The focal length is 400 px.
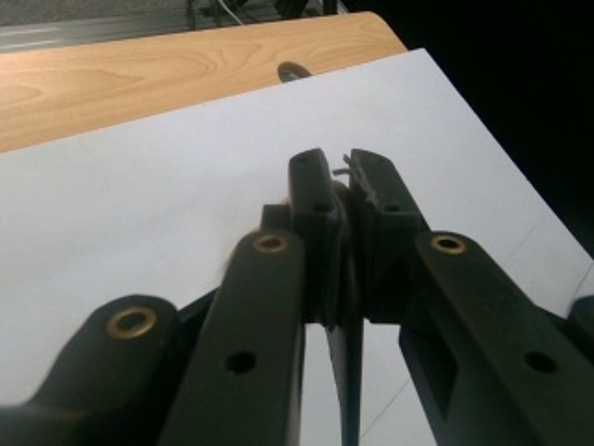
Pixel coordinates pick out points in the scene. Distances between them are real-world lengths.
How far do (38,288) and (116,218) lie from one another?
65 mm

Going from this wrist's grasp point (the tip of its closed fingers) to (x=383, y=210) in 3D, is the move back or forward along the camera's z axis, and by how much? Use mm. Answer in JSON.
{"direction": "back", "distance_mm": 21}

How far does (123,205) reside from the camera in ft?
0.96

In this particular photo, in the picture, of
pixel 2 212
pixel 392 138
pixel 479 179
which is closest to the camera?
pixel 2 212

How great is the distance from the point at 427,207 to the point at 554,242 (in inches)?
8.74

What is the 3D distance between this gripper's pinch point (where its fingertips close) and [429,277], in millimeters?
41

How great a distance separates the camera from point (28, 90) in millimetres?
320

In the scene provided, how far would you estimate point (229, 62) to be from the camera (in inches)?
17.02

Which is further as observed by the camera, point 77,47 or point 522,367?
point 77,47

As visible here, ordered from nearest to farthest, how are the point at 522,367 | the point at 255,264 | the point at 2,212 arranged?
the point at 522,367 < the point at 255,264 < the point at 2,212

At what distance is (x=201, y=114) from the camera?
1.175ft

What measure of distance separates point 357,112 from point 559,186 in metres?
0.90

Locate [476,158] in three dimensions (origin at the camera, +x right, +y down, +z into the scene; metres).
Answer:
(0.239, -0.085, 0.528)

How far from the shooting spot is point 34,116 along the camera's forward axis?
0.31 metres

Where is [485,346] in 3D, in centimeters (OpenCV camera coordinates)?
(2.6, 1.7, 5.5)

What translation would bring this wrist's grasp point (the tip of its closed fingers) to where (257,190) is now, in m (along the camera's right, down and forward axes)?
(-0.042, -0.023, 0.242)

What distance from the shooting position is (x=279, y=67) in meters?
0.47

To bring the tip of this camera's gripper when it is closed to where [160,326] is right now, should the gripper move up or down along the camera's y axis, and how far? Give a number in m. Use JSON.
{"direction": "down", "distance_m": 0.020}

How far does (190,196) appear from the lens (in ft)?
1.05

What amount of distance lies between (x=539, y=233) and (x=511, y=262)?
0.09 metres

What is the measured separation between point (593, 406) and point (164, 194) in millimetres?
299

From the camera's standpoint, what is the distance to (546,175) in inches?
42.70

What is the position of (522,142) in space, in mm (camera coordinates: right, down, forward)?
(622, -223, 1084)

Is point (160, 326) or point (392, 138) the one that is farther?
point (392, 138)

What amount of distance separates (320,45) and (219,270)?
35.6cm

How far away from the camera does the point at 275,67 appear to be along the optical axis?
0.46 metres

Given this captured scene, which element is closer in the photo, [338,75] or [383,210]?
[383,210]
